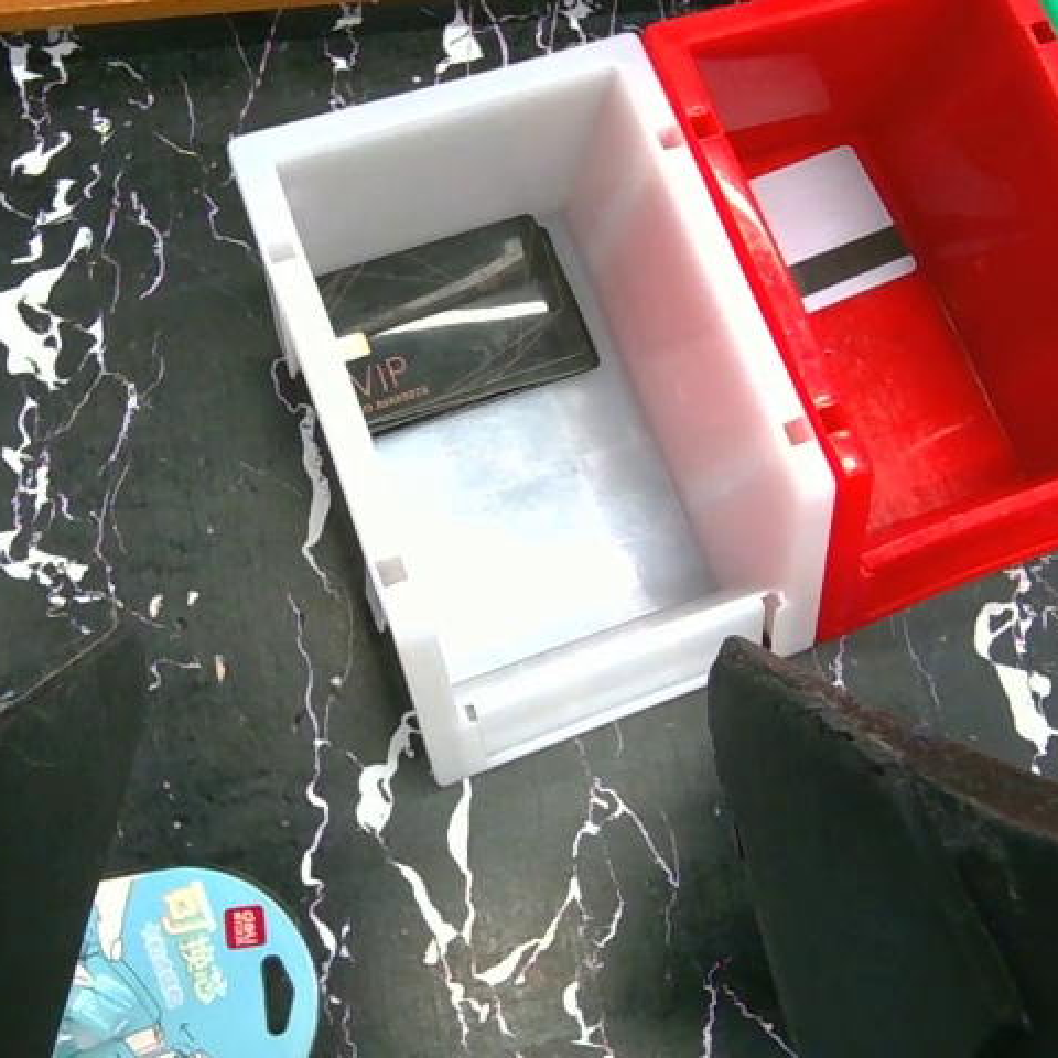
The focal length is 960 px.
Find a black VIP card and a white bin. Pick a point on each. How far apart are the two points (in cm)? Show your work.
Black VIP card: at (455, 318), depth: about 32.0 cm
White bin: at (591, 516), depth: about 31.8 cm
Difference across the image: about 8.1 cm
Depth difference = 32.0 - 31.8 = 0.2 cm
Distance = sqrt(difference across the image^2 + depth difference^2) = sqrt(8.1^2 + 0.2^2) = 8.1 cm
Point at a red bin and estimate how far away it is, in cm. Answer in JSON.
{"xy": [962, 265], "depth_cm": 32.6}
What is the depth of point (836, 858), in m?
0.102
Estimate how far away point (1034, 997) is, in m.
0.069
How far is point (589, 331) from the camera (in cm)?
32.7
